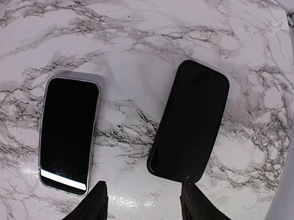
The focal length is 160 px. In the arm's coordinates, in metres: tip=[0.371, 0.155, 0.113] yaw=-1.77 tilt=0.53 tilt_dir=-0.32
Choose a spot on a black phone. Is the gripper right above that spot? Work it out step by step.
Black phone: pixel (191, 121)
Spot straight below the gripper: (138, 156)
Gap right in the picture ≈ 0.064 m
Gap up in the picture ≈ 0.042 m
Picture right, in the arm's axes = (cos(yaw), sin(yaw)) = (cos(-1.77), sin(-1.77)) = (-0.198, -0.980)
Picture up, in the arm's axes = (-sin(yaw), cos(yaw)) = (0.980, -0.198)
Move = gap right × picture right + gap up × picture up = 0.064 × (-0.198, -0.980) + 0.042 × (0.980, -0.198) = (0.028, -0.071) m
Goal = tip + move = (0.371, 0.155) + (0.028, -0.071) = (0.399, 0.084) m
Length of the move = √(0.028² + (-0.071)²) = 0.076 m
Lined up (within 0.02 m)? 0.076 ≥ 0.02, so no
